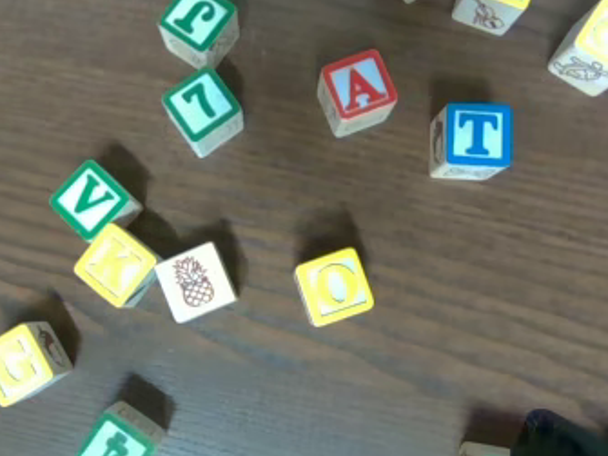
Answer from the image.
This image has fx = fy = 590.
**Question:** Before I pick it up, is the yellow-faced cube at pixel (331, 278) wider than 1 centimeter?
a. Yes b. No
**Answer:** a. Yes

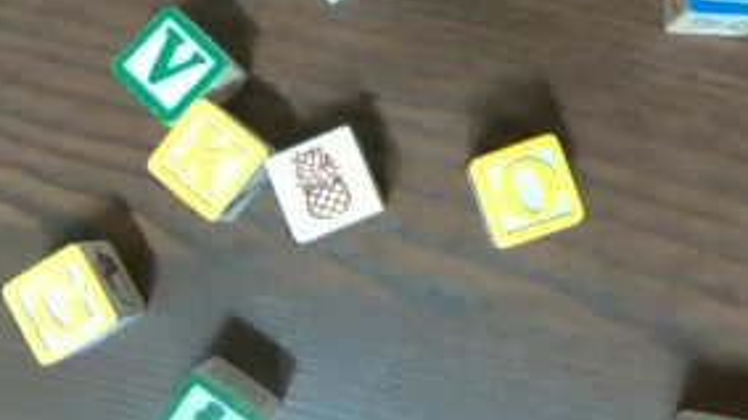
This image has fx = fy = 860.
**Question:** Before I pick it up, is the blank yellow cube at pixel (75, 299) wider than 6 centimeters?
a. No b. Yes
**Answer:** a. No

